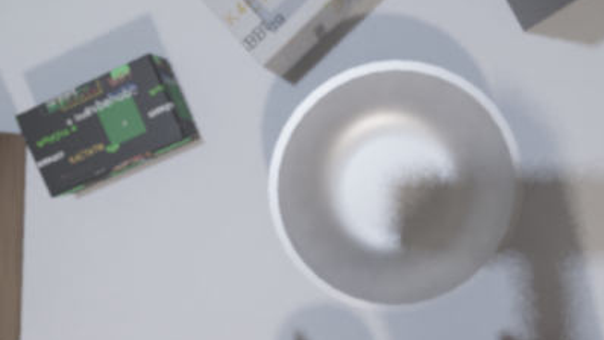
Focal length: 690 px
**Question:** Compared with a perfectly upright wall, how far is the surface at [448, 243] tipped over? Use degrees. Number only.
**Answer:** 50

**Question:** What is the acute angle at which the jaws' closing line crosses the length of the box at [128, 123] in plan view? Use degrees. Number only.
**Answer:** 22

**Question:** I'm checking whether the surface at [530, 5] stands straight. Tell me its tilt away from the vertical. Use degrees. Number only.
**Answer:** 0

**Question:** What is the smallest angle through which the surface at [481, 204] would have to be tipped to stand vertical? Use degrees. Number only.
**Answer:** 44

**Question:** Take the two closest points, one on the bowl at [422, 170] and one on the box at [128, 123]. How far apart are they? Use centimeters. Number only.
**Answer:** 3.5

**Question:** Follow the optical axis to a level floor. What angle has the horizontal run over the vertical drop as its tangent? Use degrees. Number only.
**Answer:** 6

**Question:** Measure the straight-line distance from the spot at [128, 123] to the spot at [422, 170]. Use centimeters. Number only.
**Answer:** 12.0

